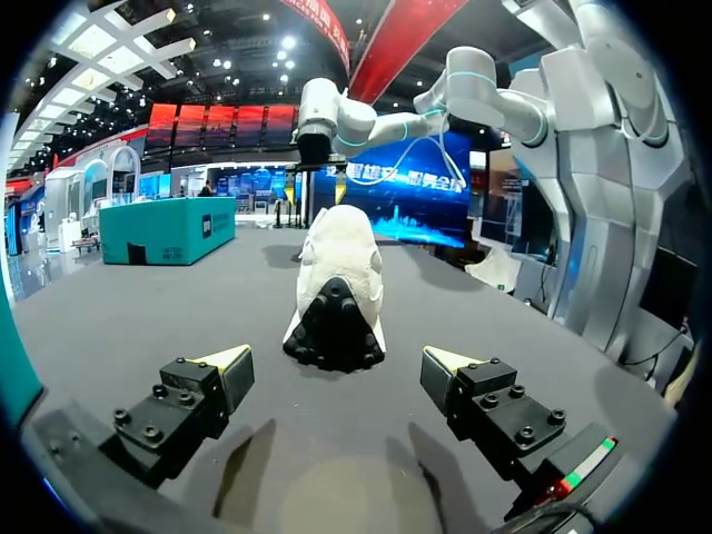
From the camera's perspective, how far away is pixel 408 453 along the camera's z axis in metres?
0.102

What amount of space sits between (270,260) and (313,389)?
382 millimetres

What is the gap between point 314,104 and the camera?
17.72 inches

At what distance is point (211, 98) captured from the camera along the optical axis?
4.229 metres

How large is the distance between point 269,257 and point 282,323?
0.311 meters

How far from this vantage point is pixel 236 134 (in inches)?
189.61

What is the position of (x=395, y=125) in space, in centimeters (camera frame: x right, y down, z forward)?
(14.9, -44.4, 63.4)

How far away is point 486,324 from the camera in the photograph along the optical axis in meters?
0.261

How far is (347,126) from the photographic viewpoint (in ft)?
1.738

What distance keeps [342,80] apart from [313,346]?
6.463 meters

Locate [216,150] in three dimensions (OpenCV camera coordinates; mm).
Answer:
(-3337, -2932, 4771)

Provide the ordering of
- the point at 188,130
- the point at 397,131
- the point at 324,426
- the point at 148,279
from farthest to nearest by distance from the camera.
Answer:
the point at 188,130 > the point at 397,131 > the point at 148,279 > the point at 324,426

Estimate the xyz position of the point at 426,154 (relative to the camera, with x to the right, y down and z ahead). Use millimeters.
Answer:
(905, -1295, 2392)

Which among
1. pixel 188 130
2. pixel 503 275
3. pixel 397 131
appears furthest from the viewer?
pixel 188 130

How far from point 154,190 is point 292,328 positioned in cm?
679.6

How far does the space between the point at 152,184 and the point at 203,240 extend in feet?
21.124

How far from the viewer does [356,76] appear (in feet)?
13.301

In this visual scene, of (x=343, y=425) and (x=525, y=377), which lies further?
(x=525, y=377)

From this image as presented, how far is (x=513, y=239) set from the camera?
2051mm

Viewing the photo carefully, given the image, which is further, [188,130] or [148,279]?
[188,130]

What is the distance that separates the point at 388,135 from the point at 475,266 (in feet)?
5.583

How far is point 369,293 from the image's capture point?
0.175m

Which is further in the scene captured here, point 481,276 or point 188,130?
point 188,130
